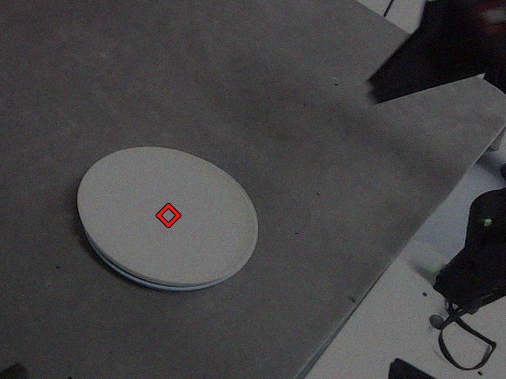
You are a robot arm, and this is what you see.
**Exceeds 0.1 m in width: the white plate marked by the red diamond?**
yes

